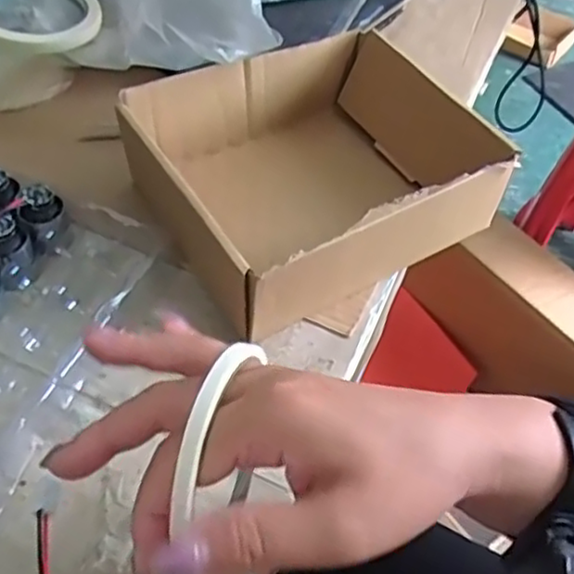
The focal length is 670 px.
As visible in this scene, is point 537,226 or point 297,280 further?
point 537,226

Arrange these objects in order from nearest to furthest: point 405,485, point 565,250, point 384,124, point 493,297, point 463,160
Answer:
point 405,485
point 463,160
point 384,124
point 493,297
point 565,250

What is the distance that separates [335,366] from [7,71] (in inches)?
13.21

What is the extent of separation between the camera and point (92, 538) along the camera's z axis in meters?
0.341

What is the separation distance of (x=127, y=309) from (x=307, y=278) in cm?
11.2

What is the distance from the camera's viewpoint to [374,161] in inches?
20.52

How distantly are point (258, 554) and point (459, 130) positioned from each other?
339 mm

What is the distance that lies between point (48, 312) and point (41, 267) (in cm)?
3.5

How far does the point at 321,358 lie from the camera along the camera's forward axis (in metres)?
0.410

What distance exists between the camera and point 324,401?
0.239m

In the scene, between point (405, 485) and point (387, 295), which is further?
point (387, 295)

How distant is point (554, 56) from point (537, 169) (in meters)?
0.421

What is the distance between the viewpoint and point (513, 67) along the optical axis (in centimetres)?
187.7

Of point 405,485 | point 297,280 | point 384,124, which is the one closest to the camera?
point 405,485

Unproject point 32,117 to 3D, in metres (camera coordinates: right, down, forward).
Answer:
(-0.200, -0.134, 0.529)

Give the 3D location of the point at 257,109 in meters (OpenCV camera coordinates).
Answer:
(-0.023, -0.138, 0.517)

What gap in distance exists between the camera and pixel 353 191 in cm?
51.1

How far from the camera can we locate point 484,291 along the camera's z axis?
3.223 feet

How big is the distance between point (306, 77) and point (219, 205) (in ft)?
0.413

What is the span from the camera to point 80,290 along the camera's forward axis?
0.421 metres

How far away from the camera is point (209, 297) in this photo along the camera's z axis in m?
0.435

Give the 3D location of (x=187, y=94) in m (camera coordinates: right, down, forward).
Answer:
(-0.071, -0.137, 0.474)

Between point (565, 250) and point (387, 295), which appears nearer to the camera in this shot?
point (387, 295)
